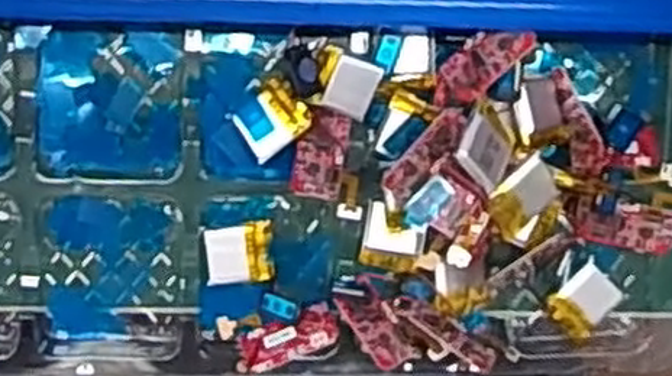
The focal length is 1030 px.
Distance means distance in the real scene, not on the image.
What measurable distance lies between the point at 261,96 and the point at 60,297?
0.089 m

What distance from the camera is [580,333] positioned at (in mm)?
337

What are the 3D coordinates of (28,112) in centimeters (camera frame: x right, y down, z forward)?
(-9.3, -2.3, 30.5)

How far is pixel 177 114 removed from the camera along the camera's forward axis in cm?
31.3

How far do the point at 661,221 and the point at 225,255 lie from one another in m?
0.135

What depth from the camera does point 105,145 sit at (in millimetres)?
310

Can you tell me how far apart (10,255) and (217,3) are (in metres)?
0.101

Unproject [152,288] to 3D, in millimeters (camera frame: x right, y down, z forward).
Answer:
(-58, 32, 323)

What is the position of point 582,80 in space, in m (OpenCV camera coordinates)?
(0.077, -0.034, 0.329)

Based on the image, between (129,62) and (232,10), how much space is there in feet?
0.118

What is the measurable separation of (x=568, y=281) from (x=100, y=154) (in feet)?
0.501

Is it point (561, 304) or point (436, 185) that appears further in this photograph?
point (561, 304)

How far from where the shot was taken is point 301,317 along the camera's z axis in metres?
0.319

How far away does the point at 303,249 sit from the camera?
12.81 inches

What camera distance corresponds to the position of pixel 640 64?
13.04 inches

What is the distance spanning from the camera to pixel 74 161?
1.013 feet

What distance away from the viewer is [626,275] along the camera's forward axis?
0.342 meters

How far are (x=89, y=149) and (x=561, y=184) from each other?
0.141 m

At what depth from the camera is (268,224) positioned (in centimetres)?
31.7
